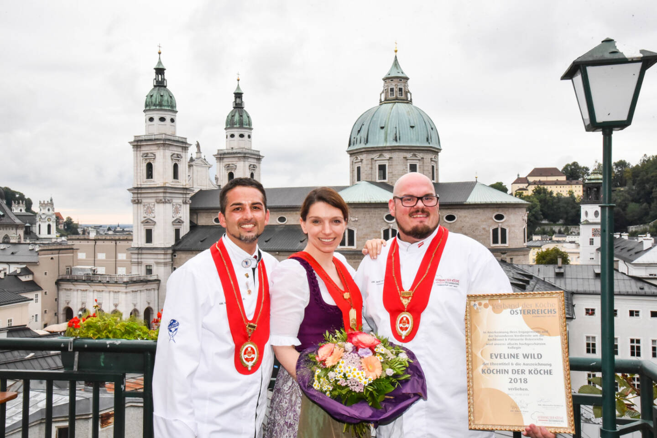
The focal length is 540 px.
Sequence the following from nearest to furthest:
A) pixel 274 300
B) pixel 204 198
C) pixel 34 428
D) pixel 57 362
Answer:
pixel 274 300, pixel 34 428, pixel 57 362, pixel 204 198

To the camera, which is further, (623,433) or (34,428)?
(34,428)

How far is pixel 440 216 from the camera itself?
41062 mm

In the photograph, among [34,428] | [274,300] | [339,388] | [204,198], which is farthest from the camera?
[204,198]

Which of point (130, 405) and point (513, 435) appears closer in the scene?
point (513, 435)

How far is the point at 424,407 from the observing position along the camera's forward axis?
3779 millimetres

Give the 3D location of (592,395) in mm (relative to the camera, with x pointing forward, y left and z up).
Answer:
(3535, -1734, -1161)

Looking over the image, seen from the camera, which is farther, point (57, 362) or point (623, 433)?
point (57, 362)

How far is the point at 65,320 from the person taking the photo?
48.7 metres

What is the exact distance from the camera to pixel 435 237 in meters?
4.21

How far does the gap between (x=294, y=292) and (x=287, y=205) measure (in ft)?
143

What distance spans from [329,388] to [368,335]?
1.26 feet

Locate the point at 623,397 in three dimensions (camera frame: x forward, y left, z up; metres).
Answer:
(3.71, -2.04, -1.23)

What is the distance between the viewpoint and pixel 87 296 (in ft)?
156

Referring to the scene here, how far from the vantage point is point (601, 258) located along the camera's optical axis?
134 inches

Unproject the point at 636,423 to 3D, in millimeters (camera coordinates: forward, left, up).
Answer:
(3381, -1936, -1285)

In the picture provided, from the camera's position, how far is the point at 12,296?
34.2 m

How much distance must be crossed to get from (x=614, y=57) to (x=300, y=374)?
277cm

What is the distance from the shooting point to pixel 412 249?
4234mm

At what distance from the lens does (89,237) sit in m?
58.5

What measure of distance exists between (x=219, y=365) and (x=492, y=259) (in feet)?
6.76

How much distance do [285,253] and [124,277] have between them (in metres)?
14.7

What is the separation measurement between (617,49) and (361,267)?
2375mm
